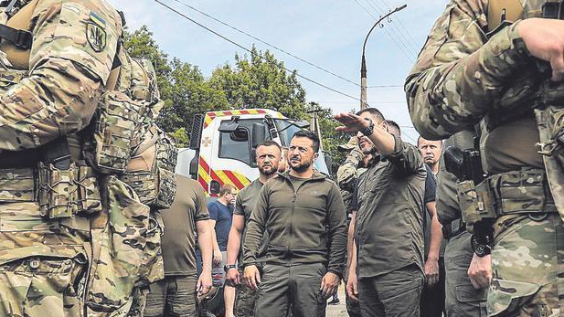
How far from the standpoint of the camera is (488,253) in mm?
2592

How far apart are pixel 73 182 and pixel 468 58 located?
57.6 inches

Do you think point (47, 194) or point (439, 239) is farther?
point (439, 239)

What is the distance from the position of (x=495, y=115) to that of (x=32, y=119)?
1506mm

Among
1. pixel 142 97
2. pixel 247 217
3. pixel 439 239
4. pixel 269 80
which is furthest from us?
pixel 269 80

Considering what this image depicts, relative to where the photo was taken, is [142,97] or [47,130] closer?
[47,130]

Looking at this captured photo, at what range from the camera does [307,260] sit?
4.75 m

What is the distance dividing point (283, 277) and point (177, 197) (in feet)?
3.89

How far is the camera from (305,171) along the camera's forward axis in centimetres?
510

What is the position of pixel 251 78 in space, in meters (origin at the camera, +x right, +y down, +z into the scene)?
(-1.51, -4.05, 30.79)

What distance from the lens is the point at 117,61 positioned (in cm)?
264

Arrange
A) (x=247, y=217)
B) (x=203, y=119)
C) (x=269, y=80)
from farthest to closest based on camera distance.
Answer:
(x=269, y=80) → (x=203, y=119) → (x=247, y=217)

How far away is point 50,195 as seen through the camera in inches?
87.0

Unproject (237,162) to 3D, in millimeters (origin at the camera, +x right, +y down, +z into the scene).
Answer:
(-728, 59, 9993)

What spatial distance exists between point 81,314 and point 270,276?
2.46 m

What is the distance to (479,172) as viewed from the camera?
2.04 m

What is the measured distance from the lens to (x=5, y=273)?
2.08 meters

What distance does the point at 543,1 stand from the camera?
1690mm

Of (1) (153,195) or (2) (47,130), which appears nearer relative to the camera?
(2) (47,130)

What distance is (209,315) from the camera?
9069mm

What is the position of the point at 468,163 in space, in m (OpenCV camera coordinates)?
(0.65, 0.02, 2.10)

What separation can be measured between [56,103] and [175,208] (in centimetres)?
308

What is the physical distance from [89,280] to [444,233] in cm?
270
